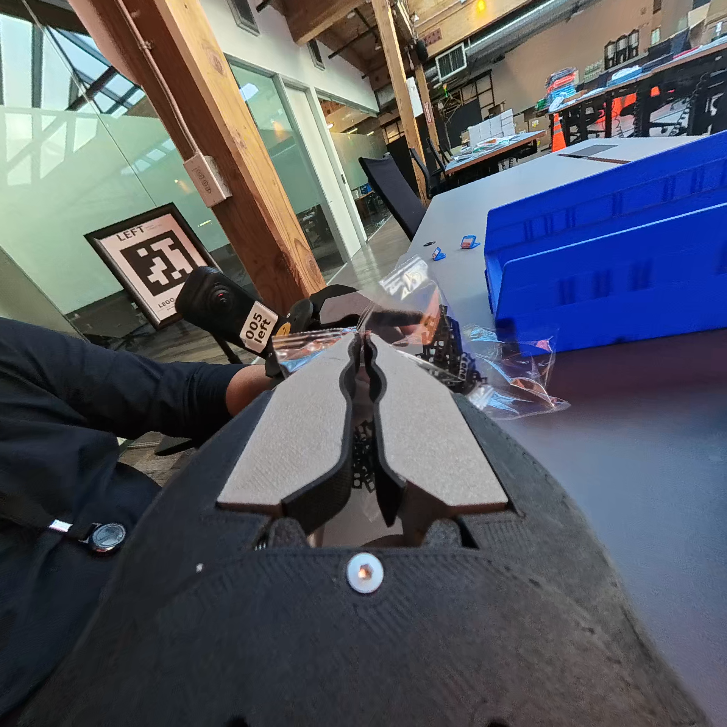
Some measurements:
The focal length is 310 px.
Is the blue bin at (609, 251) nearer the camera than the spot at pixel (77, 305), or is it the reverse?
the blue bin at (609, 251)

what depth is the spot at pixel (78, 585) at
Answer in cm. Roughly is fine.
27 cm

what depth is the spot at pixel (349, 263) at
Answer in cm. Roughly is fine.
474 cm

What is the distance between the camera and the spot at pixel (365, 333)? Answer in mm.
142 mm

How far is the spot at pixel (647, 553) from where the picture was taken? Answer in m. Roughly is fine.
0.15 m

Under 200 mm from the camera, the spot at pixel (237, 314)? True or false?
false

